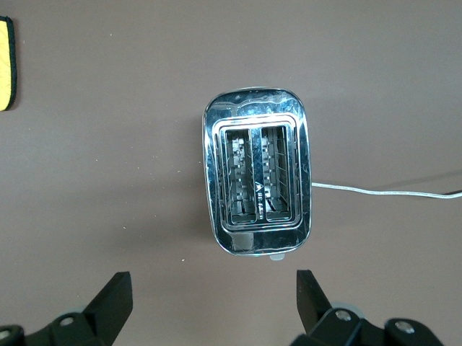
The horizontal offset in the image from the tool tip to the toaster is 0.048 metres right.
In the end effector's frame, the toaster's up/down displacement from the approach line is 0.020 metres up.
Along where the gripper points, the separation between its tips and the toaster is 0.254 metres.
